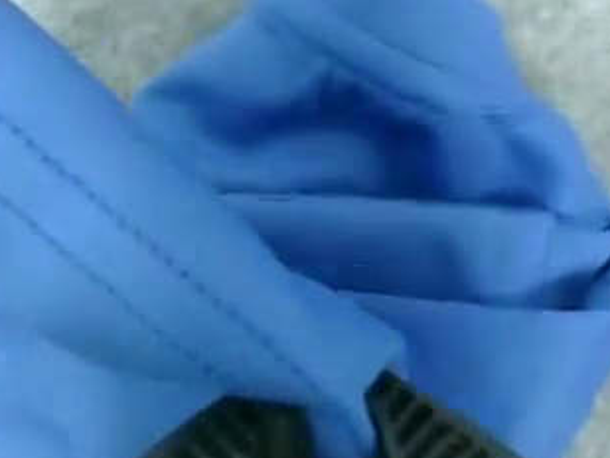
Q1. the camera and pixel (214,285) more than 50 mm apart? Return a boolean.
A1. True

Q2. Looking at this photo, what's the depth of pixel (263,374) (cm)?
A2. 12.3 cm

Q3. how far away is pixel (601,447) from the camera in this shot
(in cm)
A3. 19.3 cm

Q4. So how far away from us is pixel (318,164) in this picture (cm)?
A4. 17.6 cm

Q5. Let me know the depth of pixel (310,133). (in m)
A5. 0.176 m

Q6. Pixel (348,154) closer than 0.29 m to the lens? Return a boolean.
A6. True

